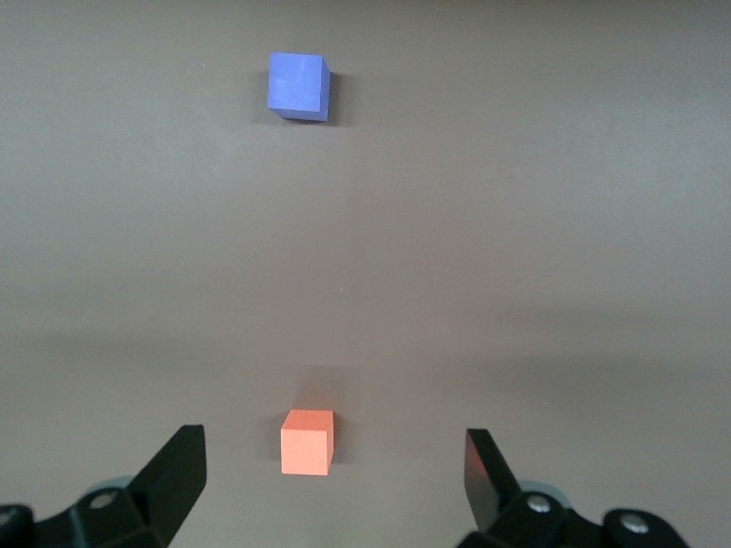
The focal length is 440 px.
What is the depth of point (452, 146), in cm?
55.2
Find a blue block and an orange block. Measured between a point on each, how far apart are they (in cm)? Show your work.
Blue block: pixel (298, 74), depth ≈ 48.9 cm
Orange block: pixel (308, 438), depth ≈ 56.7 cm
Difference across the image ≈ 43.4 cm
Depth difference = 56.7 − 48.9 = 7.8 cm
Straight-line distance = √(difference across the image² + depth difference²) = √(43.4² + 7.8²) = 44.1 cm
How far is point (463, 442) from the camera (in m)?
0.617
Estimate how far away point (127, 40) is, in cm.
55.1
